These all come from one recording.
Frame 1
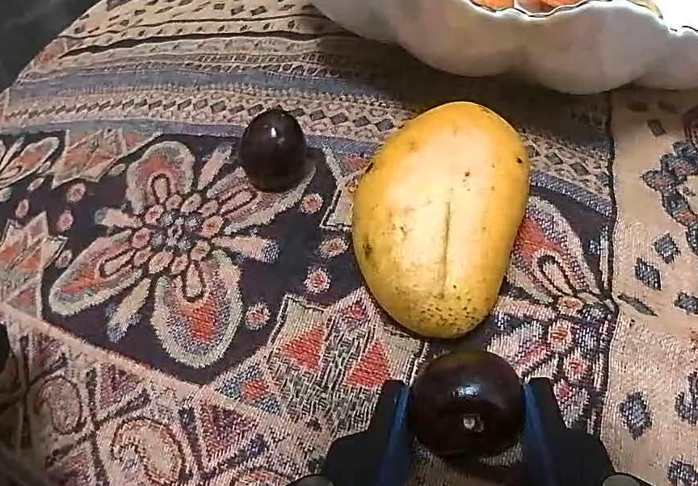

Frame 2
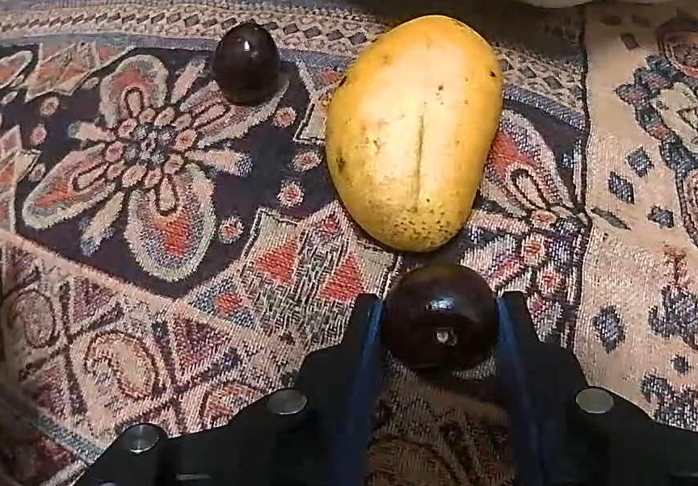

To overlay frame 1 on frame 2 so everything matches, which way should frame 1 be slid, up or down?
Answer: Up.
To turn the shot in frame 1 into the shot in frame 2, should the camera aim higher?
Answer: No.
